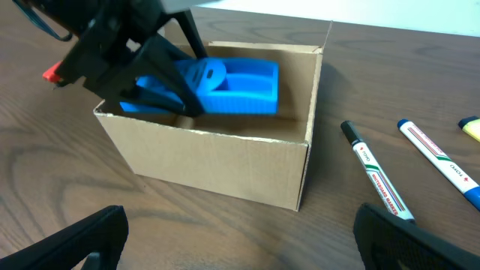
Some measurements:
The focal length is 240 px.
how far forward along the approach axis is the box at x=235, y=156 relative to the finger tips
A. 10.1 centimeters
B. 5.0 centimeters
A
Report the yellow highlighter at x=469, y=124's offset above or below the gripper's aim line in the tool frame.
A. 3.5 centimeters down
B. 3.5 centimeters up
A
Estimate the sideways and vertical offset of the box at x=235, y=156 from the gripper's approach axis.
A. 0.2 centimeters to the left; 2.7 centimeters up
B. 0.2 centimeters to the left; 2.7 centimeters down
B
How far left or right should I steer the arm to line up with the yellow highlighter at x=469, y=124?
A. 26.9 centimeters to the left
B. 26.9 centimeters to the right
B
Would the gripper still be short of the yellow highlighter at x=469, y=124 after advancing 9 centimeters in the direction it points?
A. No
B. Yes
B
